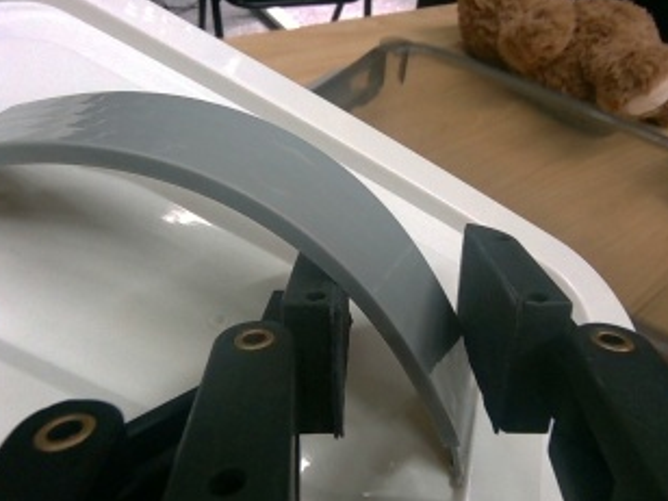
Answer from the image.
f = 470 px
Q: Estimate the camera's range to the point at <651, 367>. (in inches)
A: 2.5
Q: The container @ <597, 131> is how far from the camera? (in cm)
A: 49.6
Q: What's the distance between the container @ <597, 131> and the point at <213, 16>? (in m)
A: 0.992
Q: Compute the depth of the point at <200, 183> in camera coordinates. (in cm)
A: 8.1
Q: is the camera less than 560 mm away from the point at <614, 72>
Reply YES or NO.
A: YES
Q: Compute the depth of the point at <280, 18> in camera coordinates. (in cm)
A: 194.0
